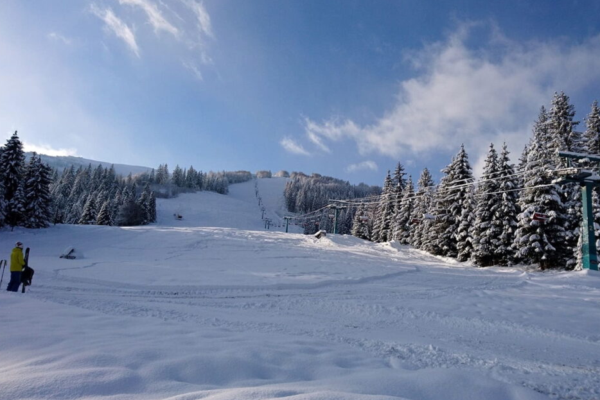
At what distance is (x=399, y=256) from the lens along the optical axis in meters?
31.3

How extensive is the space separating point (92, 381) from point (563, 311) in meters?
12.6

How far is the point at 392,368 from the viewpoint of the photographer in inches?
180

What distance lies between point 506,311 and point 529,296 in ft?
10.6

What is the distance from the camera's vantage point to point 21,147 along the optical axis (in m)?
37.2

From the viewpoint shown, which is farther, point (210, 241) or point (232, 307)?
point (210, 241)

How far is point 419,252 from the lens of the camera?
36731 mm

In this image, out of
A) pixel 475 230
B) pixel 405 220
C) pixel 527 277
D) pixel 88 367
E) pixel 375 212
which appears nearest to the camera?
pixel 88 367

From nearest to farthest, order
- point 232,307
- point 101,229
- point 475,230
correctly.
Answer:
point 232,307 → point 475,230 → point 101,229

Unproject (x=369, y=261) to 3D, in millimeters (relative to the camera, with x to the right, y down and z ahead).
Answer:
(5772, 5116, 24264)

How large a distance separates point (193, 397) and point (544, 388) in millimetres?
4884

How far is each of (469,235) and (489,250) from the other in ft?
9.49

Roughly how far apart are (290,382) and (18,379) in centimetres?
287

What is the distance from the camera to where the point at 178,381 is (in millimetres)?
3482

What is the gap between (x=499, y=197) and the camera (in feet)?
93.6

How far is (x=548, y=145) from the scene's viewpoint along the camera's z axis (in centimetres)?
2771

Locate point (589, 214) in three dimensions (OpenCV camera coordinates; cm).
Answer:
(1661, 83, 1651)

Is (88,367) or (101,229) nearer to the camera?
(88,367)

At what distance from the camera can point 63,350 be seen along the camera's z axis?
428 centimetres

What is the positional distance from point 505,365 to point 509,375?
2.01 ft

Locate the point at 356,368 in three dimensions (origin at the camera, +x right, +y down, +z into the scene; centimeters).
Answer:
(85, 251, 436)

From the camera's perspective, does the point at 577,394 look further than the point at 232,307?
No

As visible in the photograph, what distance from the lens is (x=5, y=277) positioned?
46.3 ft
